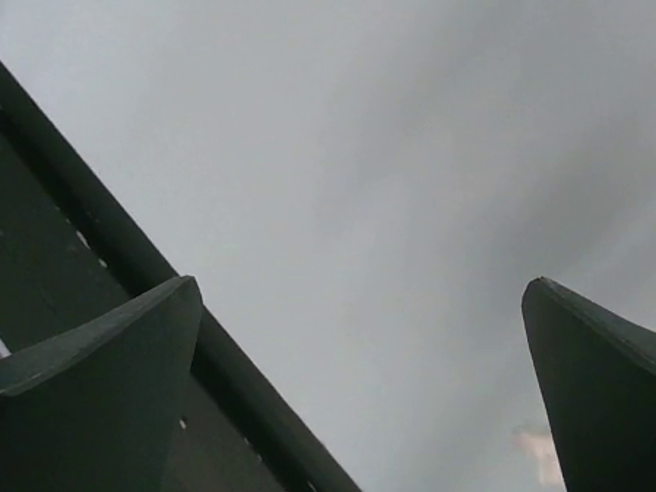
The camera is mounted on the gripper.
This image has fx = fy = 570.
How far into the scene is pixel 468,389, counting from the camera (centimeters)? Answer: 32.7 cm.
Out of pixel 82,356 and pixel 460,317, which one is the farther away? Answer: Pixel 460,317.
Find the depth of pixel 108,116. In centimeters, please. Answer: 41.9 cm.
